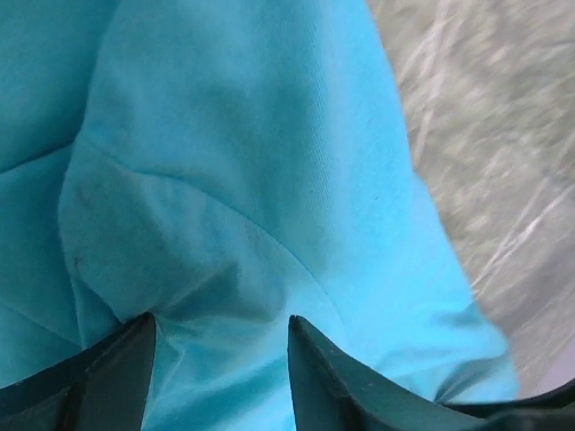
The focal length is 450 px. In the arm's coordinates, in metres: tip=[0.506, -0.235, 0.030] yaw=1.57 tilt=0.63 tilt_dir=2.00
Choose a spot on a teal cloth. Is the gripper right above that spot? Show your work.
Teal cloth: pixel (96, 159)
Where the gripper would land: (211, 315)
Error right in the picture ≈ -0.026 m
Error up in the picture ≈ 0.058 m
Picture right, in the arm's axes = (cos(yaw), sin(yaw)) = (cos(1.57), sin(1.57)) = (0.001, 1.000)
Picture up, in the arm's axes = (-sin(yaw), cos(yaw)) = (-1.000, 0.001)
Move = error right × picture right + error up × picture up = -0.026 × (0.001, 1.000) + 0.058 × (-1.000, 0.001) = (-0.058, -0.026) m
Goal = tip + move = (0.506, -0.235) + (-0.058, -0.026) = (0.448, -0.261) m
Distance to move = √((-0.058)² + (-0.026)²) = 0.064 m
Lined up (within 0.02 m)? 0.064 ≥ 0.02, so no
